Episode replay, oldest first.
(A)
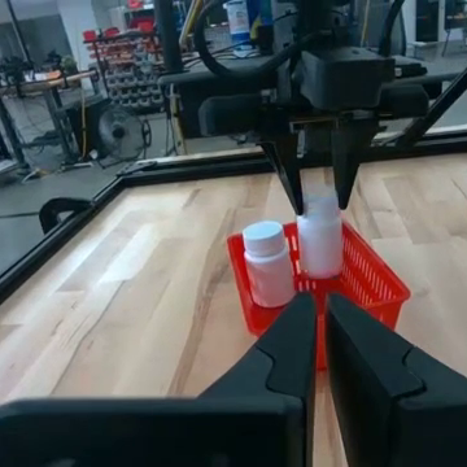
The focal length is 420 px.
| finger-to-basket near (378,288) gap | 234 millimetres. |
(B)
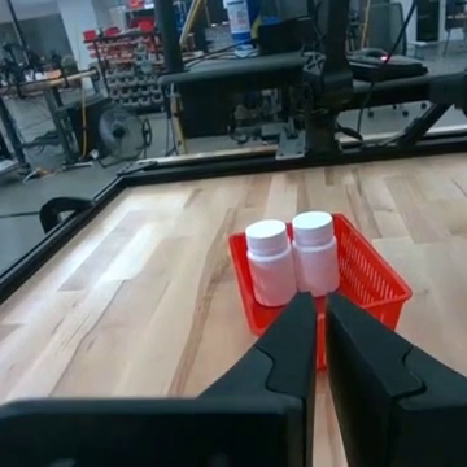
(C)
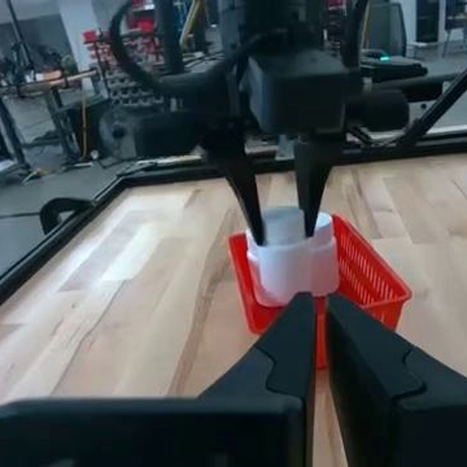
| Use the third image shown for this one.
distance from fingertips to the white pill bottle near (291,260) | 220 millimetres. |
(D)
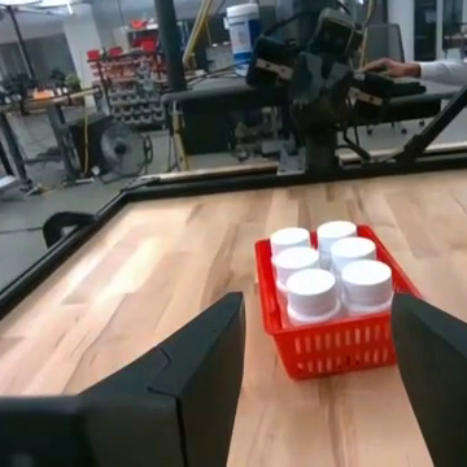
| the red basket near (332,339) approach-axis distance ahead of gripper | 172 millimetres. |
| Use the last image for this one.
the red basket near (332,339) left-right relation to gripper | Right. |
